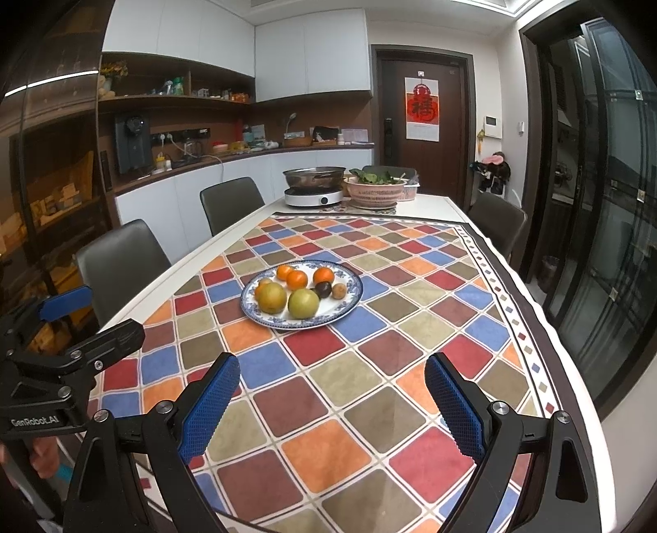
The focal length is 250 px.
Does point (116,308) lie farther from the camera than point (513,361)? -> Yes
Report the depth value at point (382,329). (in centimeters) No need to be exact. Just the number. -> 37
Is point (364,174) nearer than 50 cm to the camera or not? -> No
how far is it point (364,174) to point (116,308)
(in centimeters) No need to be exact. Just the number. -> 113
